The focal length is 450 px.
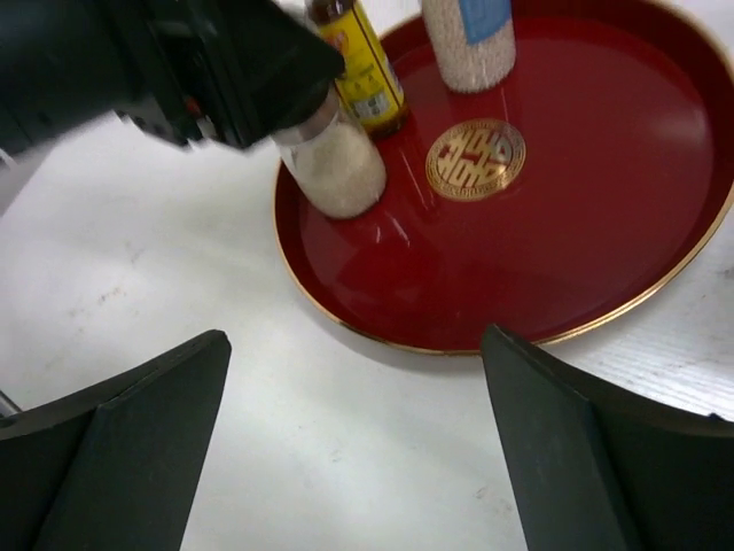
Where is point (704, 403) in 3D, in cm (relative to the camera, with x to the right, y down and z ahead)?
(16.0, 5.9, 21.2)

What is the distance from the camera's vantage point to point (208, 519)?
0.923ft

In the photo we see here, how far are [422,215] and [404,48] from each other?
0.173 metres

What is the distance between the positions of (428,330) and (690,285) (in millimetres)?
143

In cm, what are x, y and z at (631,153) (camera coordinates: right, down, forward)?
(16.2, -7.8, 27.6)

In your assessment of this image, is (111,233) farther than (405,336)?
Yes

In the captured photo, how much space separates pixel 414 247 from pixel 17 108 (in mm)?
218

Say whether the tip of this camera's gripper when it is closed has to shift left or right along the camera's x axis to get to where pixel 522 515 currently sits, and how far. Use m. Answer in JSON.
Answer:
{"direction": "right", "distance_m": 0.044}

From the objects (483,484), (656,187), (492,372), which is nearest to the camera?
(492,372)

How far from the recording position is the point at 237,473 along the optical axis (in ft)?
0.943

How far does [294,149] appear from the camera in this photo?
0.915 feet

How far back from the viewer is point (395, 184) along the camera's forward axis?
337 mm

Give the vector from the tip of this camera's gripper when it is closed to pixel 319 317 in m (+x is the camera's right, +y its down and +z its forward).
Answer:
(-0.030, 0.007, 0.167)

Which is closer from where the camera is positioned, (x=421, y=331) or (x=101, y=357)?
(x=421, y=331)

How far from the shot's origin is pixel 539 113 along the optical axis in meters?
0.315

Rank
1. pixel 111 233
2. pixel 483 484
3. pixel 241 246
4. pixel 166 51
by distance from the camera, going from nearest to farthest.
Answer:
1. pixel 166 51
2. pixel 483 484
3. pixel 241 246
4. pixel 111 233

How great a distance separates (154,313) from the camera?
381mm

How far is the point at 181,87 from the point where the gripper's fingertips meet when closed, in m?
0.132

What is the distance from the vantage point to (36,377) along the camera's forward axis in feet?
1.320

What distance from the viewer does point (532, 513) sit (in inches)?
4.11

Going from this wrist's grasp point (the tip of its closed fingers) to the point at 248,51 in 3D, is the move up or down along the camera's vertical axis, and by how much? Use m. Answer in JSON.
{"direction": "up", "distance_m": 0.118}

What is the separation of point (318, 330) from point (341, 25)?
0.197 metres

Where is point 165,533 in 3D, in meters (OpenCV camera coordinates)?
(-0.047, 0.059, 0.103)

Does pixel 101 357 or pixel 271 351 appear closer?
pixel 271 351

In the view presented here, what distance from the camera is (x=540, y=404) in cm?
9.8

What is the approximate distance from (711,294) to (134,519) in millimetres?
268

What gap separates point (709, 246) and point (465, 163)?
0.507ft
